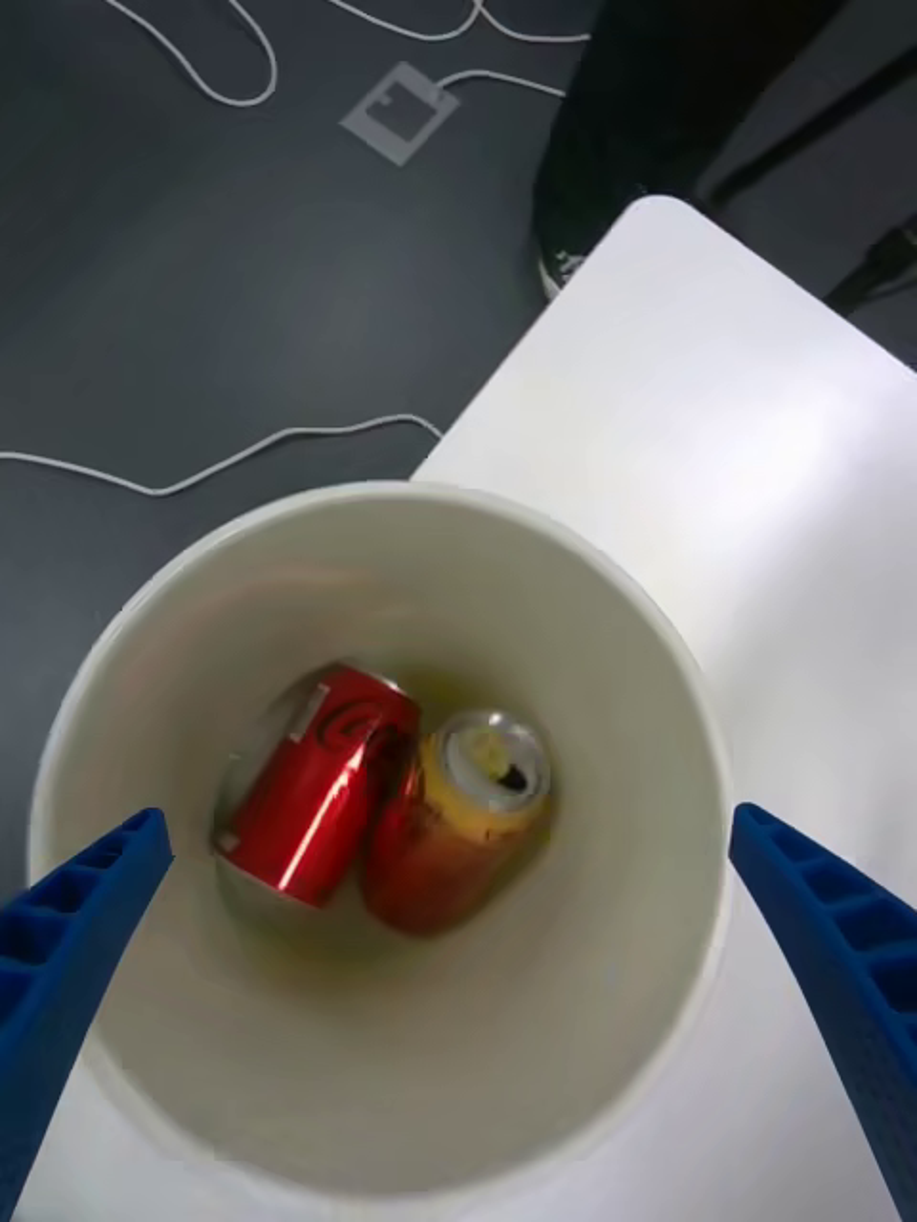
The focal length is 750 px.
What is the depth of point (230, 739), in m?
0.36
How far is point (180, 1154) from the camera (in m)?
0.19
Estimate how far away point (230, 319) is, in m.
1.37
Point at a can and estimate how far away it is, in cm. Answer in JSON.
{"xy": [467, 799], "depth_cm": 31.9}
